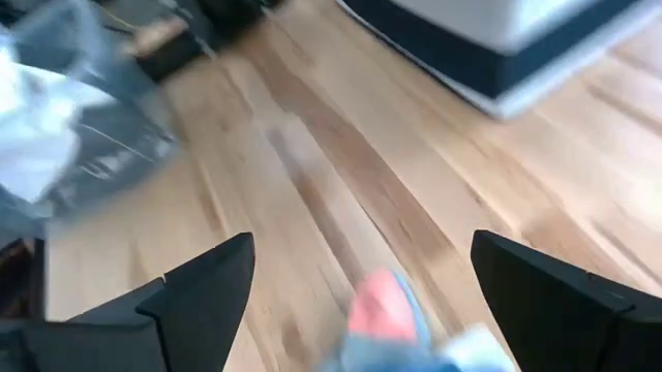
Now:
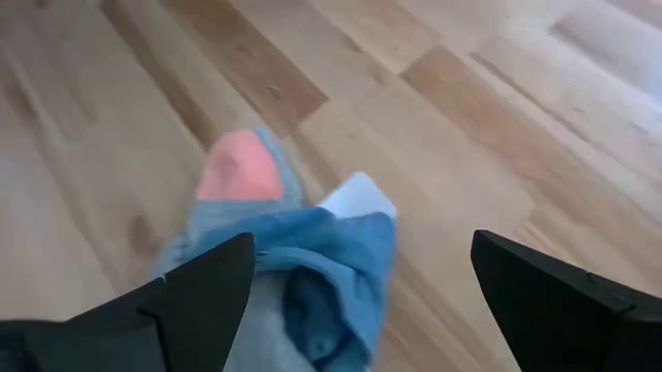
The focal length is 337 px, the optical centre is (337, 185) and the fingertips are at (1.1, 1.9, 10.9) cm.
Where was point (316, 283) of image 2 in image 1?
out of view
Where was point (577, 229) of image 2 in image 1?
out of view
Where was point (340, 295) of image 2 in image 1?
out of view
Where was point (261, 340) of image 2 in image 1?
out of view
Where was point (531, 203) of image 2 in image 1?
out of view
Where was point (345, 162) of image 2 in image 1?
[465, 304]
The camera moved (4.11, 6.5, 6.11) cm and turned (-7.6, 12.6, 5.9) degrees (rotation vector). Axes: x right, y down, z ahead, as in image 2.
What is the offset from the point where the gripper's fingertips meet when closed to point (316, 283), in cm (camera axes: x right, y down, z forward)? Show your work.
In image 1: out of view, so can't triangulate
Depth ≈ 15.8 cm
Right of the camera = (x - centre x) * depth / focal length = (316 - 337) * 15.8 / 337 = -1.0 cm
Down from the camera = (y - centre y) * depth / focal length = (283 - 185) * 15.8 / 337 = 4.6 cm
Offset = (right, down, depth) - fingertips = (-1.0, 4.6, 15.8) - (1.1, 1.9, 10.9) = (-2.1, 2.7, 4.9) cm
Is that point where the fingertips would close? no
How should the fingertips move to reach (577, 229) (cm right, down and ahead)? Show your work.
In image 1: out of view, so can't triangulate
Depth ≈ 18.7 cm
Right of the camera ≈ 13.5 cm
Down from the camera ≈ 2.5 cm
Offset = (right, down, depth) - fingertips = (13.5, 2.5, 18.7) - (1.1, 1.9, 10.9) = (12.4, 0.6, 7.8) cm
Is that point where the fingertips would close? no
